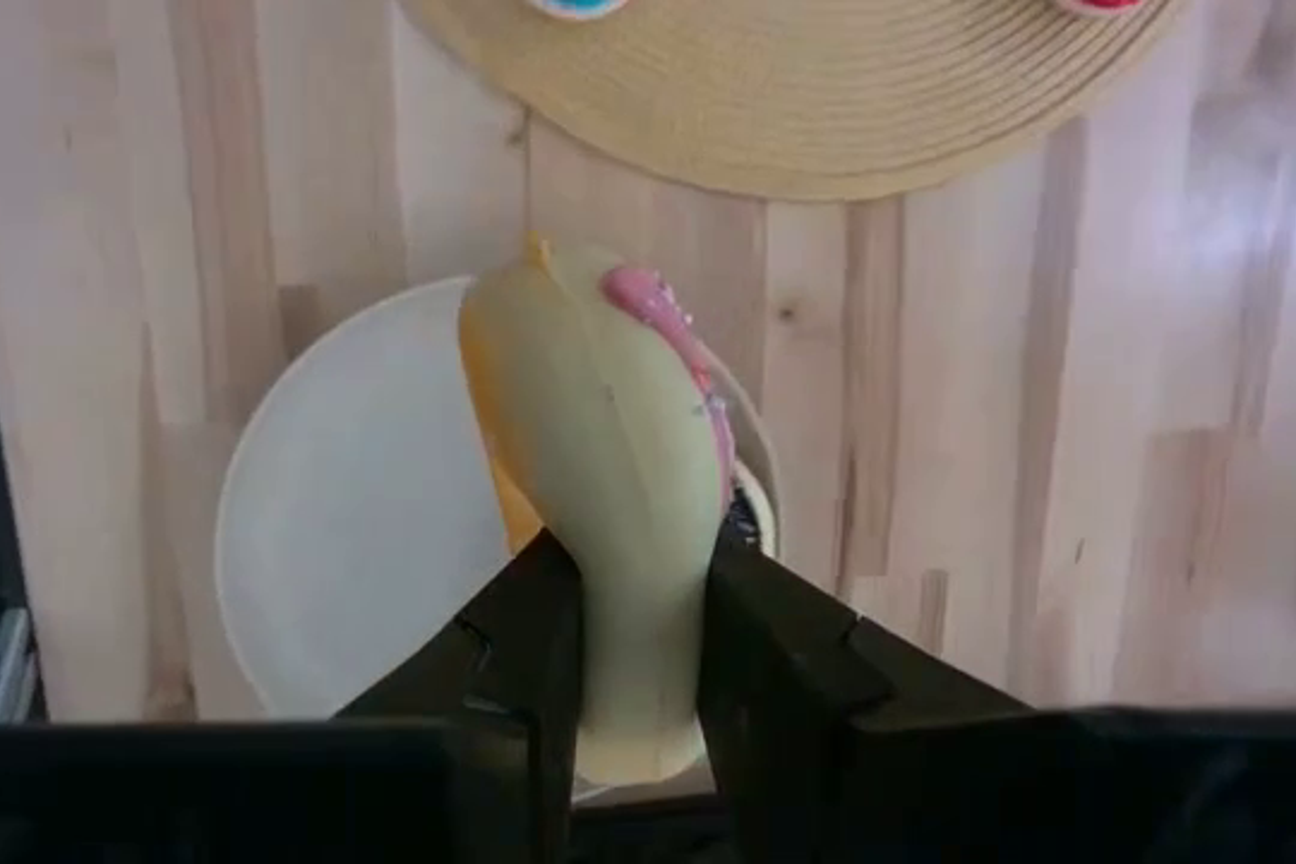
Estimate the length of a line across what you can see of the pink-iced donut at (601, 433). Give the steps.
True size: about 6.7 cm
Edges: (554, 250), (698, 755)
Apparent size = sqrt((698 - 554)^2 + (755 - 250)^2) = 525 px
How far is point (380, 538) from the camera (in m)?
0.284
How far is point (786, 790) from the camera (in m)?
0.069
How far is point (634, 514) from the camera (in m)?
0.089
